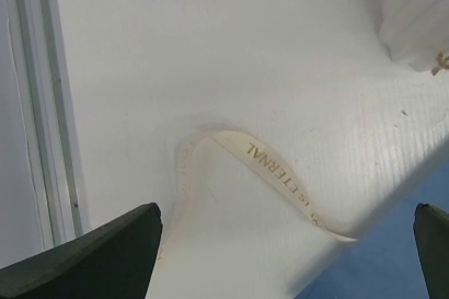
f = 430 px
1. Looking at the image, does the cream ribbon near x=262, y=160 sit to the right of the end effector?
No.
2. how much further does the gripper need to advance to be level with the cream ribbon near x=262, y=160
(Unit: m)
0.162
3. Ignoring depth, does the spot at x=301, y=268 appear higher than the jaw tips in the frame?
No.
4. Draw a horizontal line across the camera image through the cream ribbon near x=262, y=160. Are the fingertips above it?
No.
